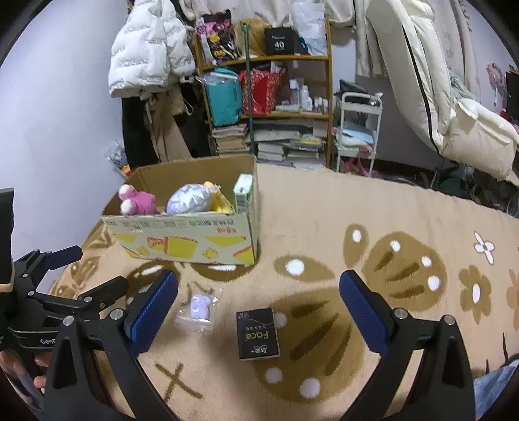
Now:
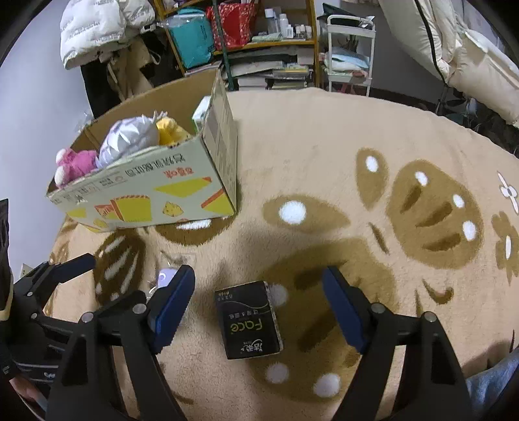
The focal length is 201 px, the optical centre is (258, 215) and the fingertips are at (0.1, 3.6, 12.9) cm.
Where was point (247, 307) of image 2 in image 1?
[259, 323]
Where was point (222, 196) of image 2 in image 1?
[249, 251]
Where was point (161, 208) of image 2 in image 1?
[202, 251]
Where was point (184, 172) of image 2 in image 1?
[230, 231]
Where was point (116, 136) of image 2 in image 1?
[188, 197]
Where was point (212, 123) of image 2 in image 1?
[252, 201]
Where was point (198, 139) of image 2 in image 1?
[245, 214]
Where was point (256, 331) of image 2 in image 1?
[263, 339]
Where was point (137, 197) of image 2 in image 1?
[188, 240]
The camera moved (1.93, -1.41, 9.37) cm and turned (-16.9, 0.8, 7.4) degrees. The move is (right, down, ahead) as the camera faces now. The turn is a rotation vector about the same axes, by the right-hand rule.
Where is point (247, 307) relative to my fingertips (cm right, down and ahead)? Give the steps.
In image 1: (259, 323)
Lens distortion: too large to triangulate
Depth ≈ 15.2 cm
Right of the camera ≈ -0.9 cm
Down from the camera ≈ 7.6 cm
From the fingertips = (right, down, depth) - fingertips = (-0.9, 7.6, 15.2) - (0.1, 3.6, 12.9) = (-1.0, 4.0, 2.3) cm
Would the fingertips close on that exact spot? no
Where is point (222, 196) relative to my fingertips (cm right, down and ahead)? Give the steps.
In image 1: (249, 251)
Lens distortion: small
Without the rotation = (249, 251) rotated by (16.9, -0.8, -7.4) degrees = (247, 192)
Disparity in x = 247 - 222 = 25 px
Pixels from centre = 247 - 258 = -11 px
Depth = (focal length · move right - pixels from centre · move ahead) / disparity = (201 · 1.93 - (-11) · 9.37) / 25 = (387.93 - (-103.07)) / 25 = 491 / 25 = 19.6 cm
Right of the camera = (x - centre x) · depth / focal length = (222 - 258) · 19.6 / 201 = -3.5 cm
Down from the camera = (y - centre y) · depth / focal length = (196 - 215) · 19.6 / 201 = -1.9 cm
From the fingertips = (right, down, depth) - fingertips = (-3.5, -1.9, 19.6) - (0.1, 3.6, 12.9) = (-3.6, -5.5, 6.7) cm
Would the fingertips close on that exact spot? no
